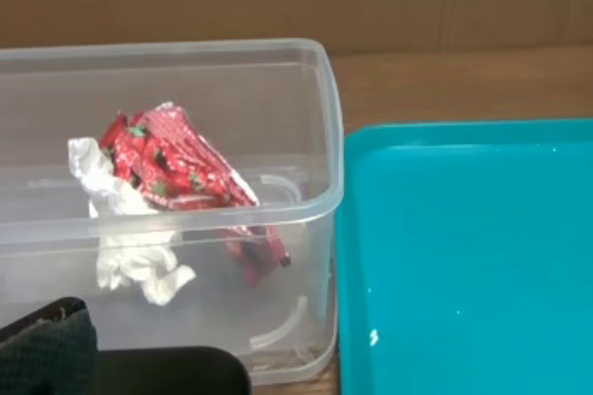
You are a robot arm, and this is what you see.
**Question:** The gripper must shift which way to line up with the large teal plastic tray seen at (513, 239), left or right?
**Answer:** right

**Question:** How much more must the gripper move forward for its fingers to be level with the large teal plastic tray seen at (513, 239)? Answer in cm. Roughly is fine. Write numbers in words.
**Answer:** twenty-two centimetres

